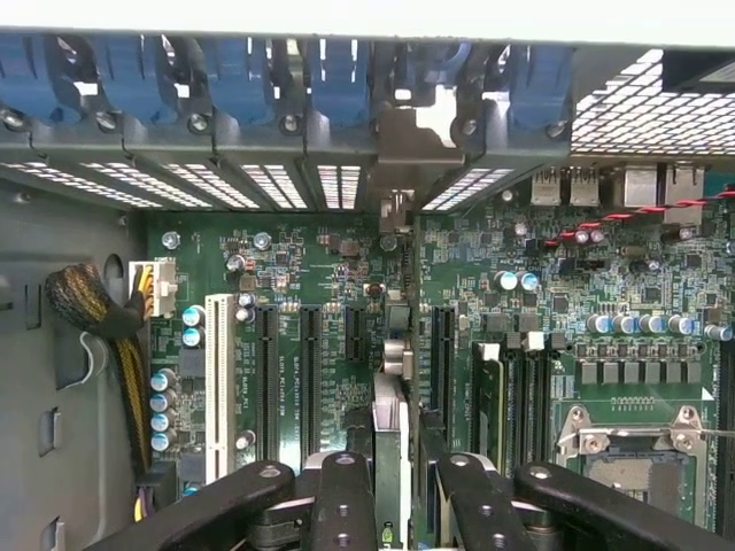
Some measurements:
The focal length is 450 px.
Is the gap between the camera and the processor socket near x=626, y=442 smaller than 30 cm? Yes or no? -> Yes
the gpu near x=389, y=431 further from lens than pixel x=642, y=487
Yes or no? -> No
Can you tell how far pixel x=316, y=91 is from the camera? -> 9.0 cm
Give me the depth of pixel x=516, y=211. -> 21.3 cm
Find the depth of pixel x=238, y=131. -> 10.1 cm
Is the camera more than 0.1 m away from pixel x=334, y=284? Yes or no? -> Yes
